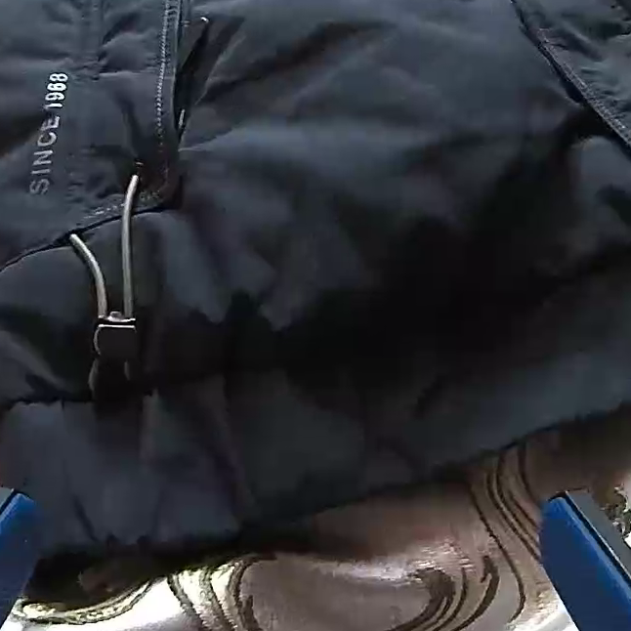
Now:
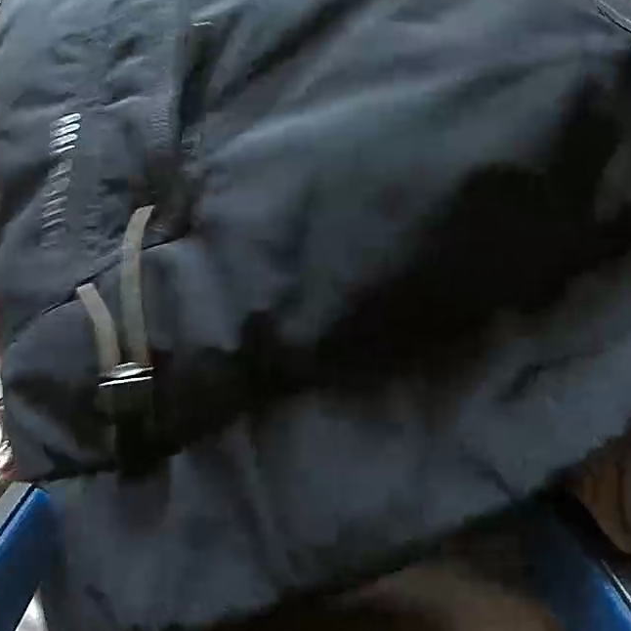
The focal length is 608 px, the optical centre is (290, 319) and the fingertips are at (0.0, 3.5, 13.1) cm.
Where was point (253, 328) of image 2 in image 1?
[237, 306]
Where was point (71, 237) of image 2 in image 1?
[56, 190]
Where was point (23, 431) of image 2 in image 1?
[5, 356]
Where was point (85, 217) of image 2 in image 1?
[70, 173]
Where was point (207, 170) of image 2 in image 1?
[198, 155]
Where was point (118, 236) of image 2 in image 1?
[109, 197]
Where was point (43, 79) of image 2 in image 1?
[35, 33]
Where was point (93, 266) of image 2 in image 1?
[81, 219]
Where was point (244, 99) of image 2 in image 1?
[237, 98]
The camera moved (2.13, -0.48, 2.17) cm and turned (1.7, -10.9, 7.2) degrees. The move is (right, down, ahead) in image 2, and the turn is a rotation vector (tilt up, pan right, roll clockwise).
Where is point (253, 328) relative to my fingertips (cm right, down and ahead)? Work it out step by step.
Same point in image 1: (237, 306)
Lens distortion: small
Corrected for the turn = (237, 306) rotated by (-1.7, 10.9, -7.2) degrees = (353, 324)
Shift in x = 353 - 253 = 100 px
Pixels from centre = 353 - 290 = 63 px
Depth = (focal length * move right - pixels from centre * move ahead) / shift = (608 * 2.13 - 63 * 2.17) / 100 = (1295.04 - 136.71) / 100 = 1158.33 / 100 = 11.6 cm
Right of the camera = (x - centre x) * depth / focal length = (253 - 290) * 11.6 / 608 = -0.7 cm
Down from the camera = (y - centre y) * depth / focal length = (328 - 319) * 11.6 / 608 = 0.2 cm
Offset = (right, down, depth) - fingertips = (-0.7, 0.2, 11.6) - (0.0, 3.5, 13.1) = (-0.7, -3.3, -1.5) cm
Between the fingers? no
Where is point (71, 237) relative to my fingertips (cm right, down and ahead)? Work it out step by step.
Same point in image 1: (56, 190)
Lens distortion: significant, but it mostly cancels in the depth
Corrected for the turn = (56, 190) rotated by (-1.7, 10.9, -7.2) degrees = (170, 237)
Shift in x = 170 - 71 = 99 px
Pixels from centre = 170 - 290 = -120 px
Depth = (focal length * move right - pixels from centre * move ahead) / shift = (608 * 2.13 - (-120) * 2.17) / 99 = (1295.04 - (-260.4)) / 99 = 1555.44 / 99 = 15.7 cm
Right of the camera ~ -6.0 cm
Down from the camera ~ -2.2 cm
Offset = (right, down, depth) - fingertips = (-6.0, -2.2, 15.7) - (0.0, 3.5, 13.1) = (-6.0, -5.7, 2.6) cm
Between the fingers? no
